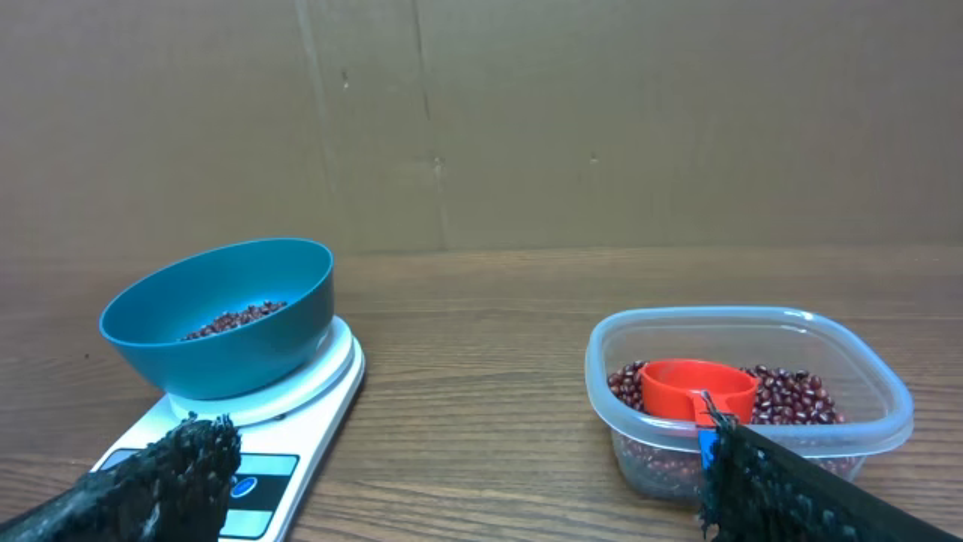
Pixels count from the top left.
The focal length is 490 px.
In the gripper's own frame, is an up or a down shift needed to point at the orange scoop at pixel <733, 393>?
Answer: down
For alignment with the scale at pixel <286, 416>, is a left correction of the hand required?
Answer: yep
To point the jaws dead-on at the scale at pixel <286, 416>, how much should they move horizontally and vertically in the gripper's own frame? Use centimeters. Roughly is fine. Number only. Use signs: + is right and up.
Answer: [-14, -17]
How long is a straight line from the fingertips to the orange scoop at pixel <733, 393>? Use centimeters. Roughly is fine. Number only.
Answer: 25
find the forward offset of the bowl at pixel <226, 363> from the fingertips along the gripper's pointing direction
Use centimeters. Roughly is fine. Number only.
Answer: 19
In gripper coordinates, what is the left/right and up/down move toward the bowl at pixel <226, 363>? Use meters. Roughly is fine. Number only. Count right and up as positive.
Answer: [-0.17, -0.12]
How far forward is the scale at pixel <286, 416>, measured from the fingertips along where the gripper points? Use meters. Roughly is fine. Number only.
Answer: 0.20
